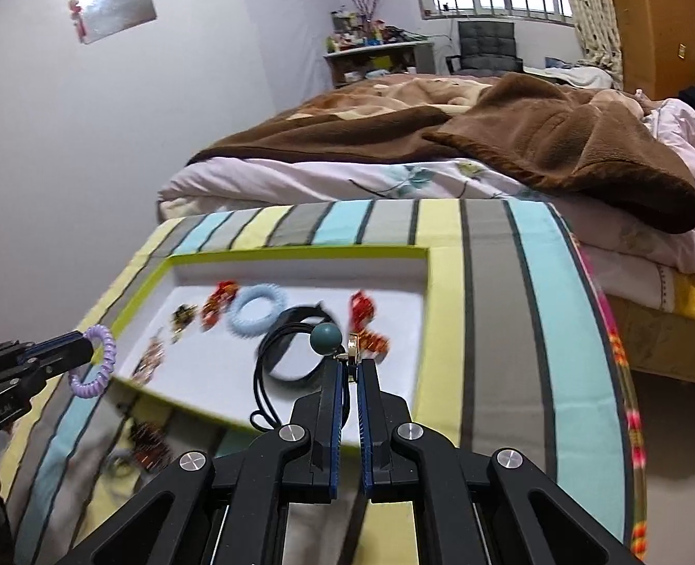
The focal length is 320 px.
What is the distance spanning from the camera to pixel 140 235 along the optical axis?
1.219 m

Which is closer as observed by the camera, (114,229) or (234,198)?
(234,198)

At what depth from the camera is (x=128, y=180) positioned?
109.8 centimetres

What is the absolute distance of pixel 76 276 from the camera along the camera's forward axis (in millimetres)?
963

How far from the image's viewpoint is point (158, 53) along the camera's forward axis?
99.9cm

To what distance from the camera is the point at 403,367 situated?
20.1 centimetres

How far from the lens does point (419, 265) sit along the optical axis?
0.242m

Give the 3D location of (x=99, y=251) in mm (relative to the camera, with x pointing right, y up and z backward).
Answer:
(-1047, 139, -1051)

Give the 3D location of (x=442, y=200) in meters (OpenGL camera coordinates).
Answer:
(0.107, 0.093, -0.343)

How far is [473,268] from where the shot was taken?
0.837ft

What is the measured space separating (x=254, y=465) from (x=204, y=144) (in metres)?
1.690

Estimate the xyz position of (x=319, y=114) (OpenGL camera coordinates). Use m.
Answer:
(-0.079, 0.481, -0.824)

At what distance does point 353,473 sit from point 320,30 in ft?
8.839

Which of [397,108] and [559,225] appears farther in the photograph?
[397,108]

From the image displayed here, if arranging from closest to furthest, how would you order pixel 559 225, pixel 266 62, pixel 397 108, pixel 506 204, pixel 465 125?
pixel 559 225 → pixel 506 204 → pixel 465 125 → pixel 397 108 → pixel 266 62

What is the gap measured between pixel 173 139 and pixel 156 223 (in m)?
0.412

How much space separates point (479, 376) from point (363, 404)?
12.1 centimetres

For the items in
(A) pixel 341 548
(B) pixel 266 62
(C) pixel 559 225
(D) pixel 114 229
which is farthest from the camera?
(B) pixel 266 62

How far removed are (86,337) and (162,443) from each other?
9.1 centimetres

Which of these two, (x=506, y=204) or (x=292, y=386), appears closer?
(x=292, y=386)

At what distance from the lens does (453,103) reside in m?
0.794

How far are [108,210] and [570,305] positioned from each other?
4.873 feet

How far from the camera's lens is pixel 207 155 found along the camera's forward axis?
2.371 ft
